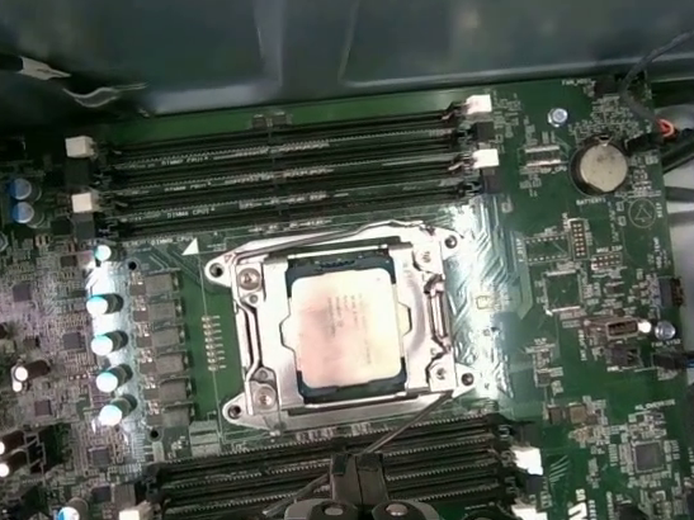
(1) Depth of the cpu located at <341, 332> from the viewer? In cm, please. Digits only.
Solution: 19.4
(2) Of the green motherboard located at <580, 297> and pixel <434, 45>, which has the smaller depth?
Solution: pixel <434, 45>
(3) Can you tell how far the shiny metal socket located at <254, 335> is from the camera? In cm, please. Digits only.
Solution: 19.4
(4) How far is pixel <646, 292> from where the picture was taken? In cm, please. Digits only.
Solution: 21.9
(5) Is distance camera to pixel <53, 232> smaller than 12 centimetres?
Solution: No.
